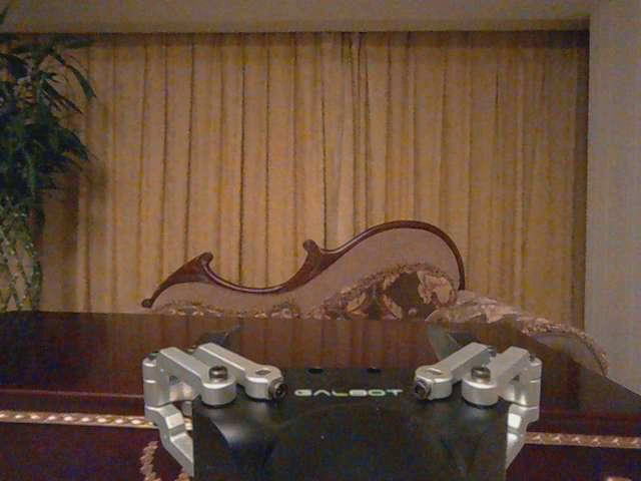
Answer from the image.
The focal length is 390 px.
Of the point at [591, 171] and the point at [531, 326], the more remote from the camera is the point at [591, 171].
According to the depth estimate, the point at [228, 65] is 8.6 feet from the camera.
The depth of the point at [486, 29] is 8.2 feet.
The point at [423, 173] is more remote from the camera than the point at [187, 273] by 1.6 feet.
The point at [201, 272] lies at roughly 7.0 feet from the camera.
